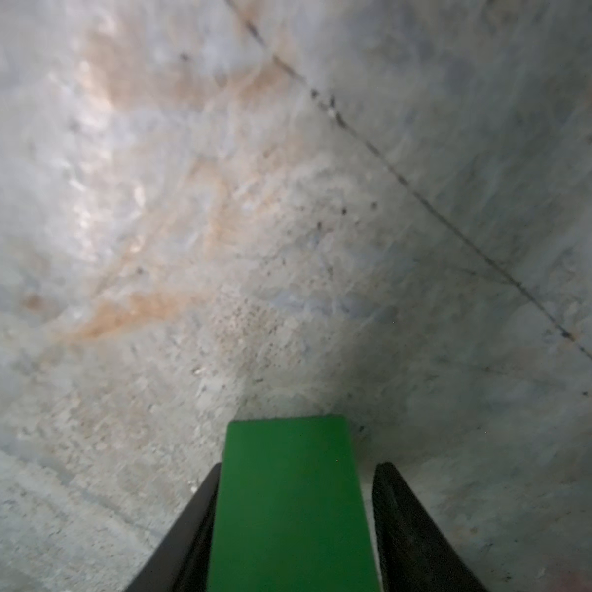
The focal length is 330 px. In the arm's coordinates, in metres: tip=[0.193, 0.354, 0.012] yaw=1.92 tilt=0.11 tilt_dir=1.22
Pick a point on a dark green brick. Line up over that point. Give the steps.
Dark green brick: at (290, 502)
Spot straight below the gripper: (296, 457)
Offset right in the image ≈ -0.003 m
Offset up in the image ≈ 0.018 m, after correcting for the viewing angle (in raw pixels, the point is below the landing spot)
Image right, in the arm's axes = (cos(yaw), sin(yaw)) = (cos(1.92), sin(1.92)) = (-0.342, 0.940)
Image up, in the arm's axes = (-sin(yaw), cos(yaw)) = (-0.940, -0.342)
Move = offset right × image right + offset up × image up = -0.003 × (-0.342, 0.940) + 0.018 × (-0.940, -0.342) = (-0.016, -0.009) m
Target = tip + move = (0.193, 0.354) + (-0.016, -0.009) = (0.177, 0.345) m
Distance to move = √((-0.016)² + (-0.009)²) = 0.018 m
Lined up before the move (within 0.02 m)? 0.018 < 0.02, so yes
